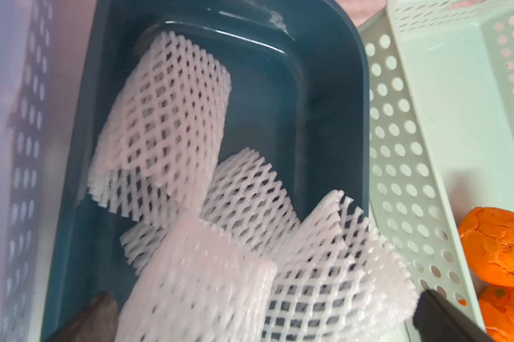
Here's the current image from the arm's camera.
Please estimate the fingertips' distance from the green basket at x=444, y=130. Reply in plain English. Straight-line range from the fingertips to the green basket at x=444, y=130: 12.0 inches.
Approach-axis distance from fingertips to the dark blue bin at x=329, y=112, please. Reply in plain English. The gripper's remaining advance to be level with the dark blue bin at x=329, y=112 is 5.9 inches.
Horizontal alignment with the dark blue bin at x=329, y=112 requires moving which way, left or right? Reply in plain English. Compared with the jaws, the dark blue bin at x=329, y=112 is off to the right.
